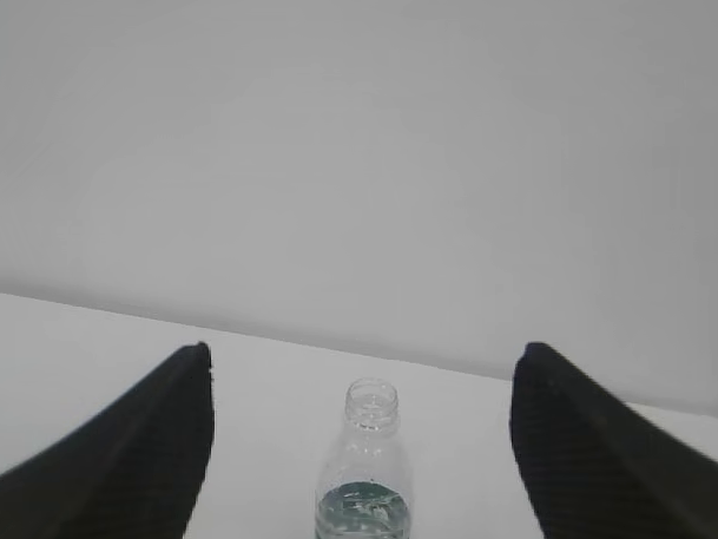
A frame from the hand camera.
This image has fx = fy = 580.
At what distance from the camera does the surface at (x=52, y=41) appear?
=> Approximately 0.581 metres.
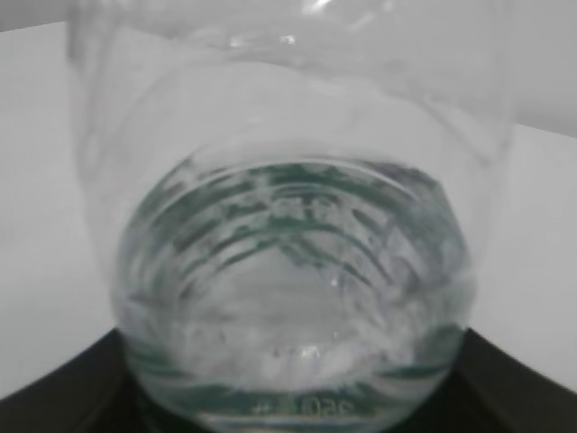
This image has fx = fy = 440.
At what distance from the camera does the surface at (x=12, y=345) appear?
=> Approximately 0.166 metres.
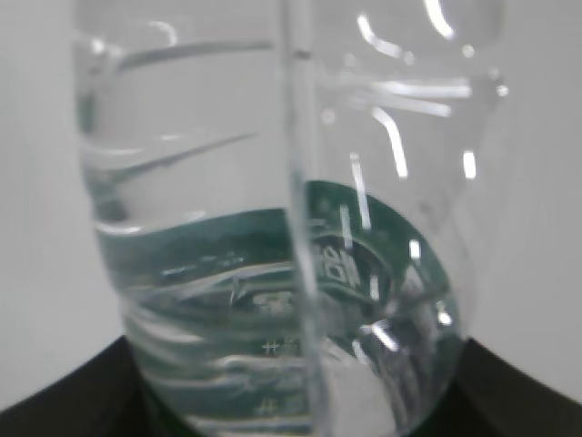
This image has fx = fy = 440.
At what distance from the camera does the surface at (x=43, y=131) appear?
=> Approximately 0.294 metres.
